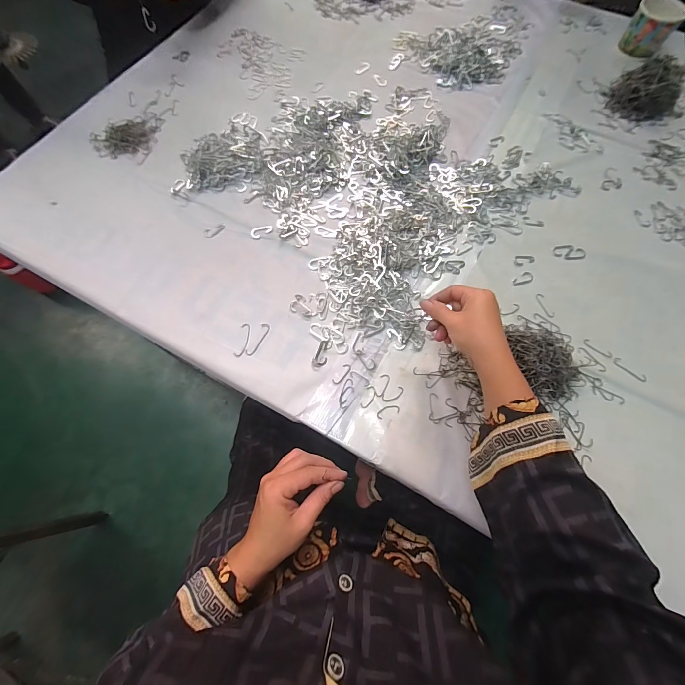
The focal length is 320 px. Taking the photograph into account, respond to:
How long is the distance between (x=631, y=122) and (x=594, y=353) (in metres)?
0.548

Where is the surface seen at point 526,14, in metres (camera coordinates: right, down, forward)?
(0.459, -0.821, 0.791)

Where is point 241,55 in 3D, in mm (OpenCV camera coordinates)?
(-233, -659, 727)

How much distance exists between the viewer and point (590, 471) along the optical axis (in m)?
0.407

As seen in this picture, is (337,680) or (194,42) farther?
(194,42)

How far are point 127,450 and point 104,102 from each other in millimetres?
1101

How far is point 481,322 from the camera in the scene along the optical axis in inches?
13.36

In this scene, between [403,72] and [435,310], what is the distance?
651 mm

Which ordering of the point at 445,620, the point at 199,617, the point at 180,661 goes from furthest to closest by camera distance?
the point at 199,617 > the point at 445,620 > the point at 180,661

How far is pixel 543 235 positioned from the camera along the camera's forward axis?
545mm

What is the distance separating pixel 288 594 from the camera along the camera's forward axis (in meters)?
0.295

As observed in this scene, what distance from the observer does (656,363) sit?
17.85 inches

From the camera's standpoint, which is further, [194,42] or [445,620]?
[194,42]

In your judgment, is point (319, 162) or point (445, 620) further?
point (319, 162)

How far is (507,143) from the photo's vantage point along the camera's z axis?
62.2cm

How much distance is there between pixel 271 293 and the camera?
1.624 ft

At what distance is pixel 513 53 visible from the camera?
724mm

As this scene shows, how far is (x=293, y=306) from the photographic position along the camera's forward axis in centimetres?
48.4

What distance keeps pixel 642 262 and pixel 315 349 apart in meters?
0.555

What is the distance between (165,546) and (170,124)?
49.85 inches

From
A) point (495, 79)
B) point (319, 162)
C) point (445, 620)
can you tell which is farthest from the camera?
point (495, 79)

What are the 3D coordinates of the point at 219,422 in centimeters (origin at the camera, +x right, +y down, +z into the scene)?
(-47.7, 30.9, 122.9)

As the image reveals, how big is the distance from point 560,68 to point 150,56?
92.6 cm
